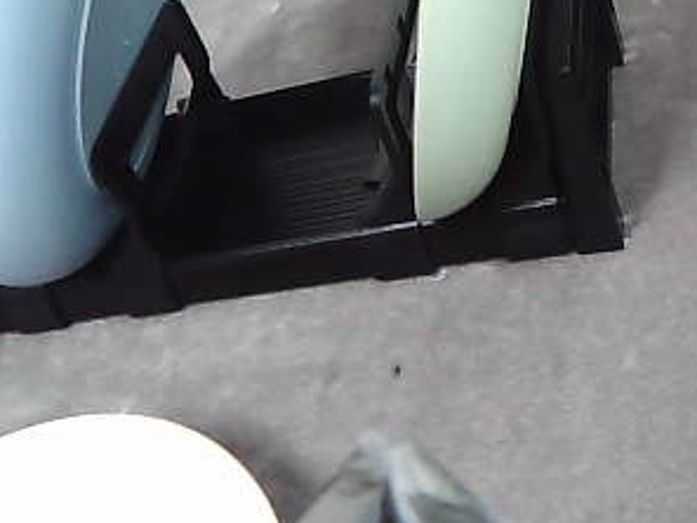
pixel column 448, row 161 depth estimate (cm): 31.0
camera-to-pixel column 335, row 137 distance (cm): 47.0
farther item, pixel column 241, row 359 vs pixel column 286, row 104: pixel column 286, row 104
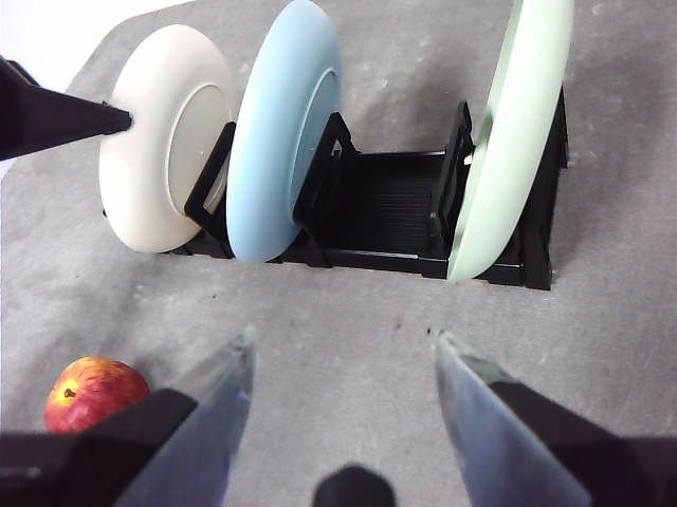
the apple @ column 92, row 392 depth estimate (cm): 37.8
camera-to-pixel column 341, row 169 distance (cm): 43.8
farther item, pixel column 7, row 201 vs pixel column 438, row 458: pixel column 7, row 201
